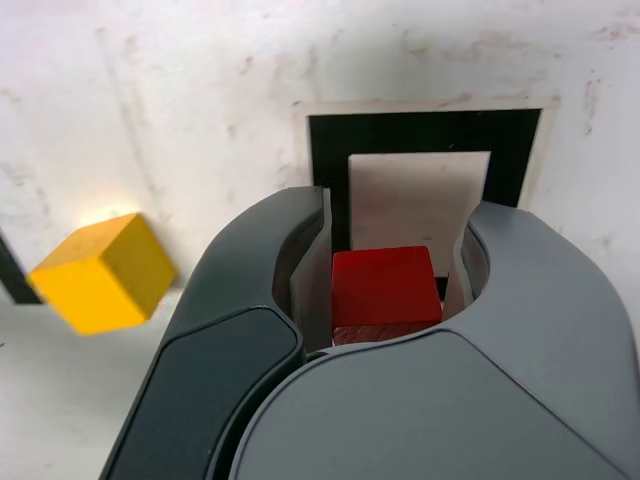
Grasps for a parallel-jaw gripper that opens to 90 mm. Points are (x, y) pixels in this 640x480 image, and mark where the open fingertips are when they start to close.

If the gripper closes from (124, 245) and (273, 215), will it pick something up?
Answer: No

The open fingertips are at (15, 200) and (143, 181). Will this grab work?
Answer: No

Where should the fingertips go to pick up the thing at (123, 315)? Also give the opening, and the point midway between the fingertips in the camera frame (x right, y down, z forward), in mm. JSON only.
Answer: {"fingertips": [[36, 259], [193, 241]], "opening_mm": 88, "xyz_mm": [-104, 5, 198]}

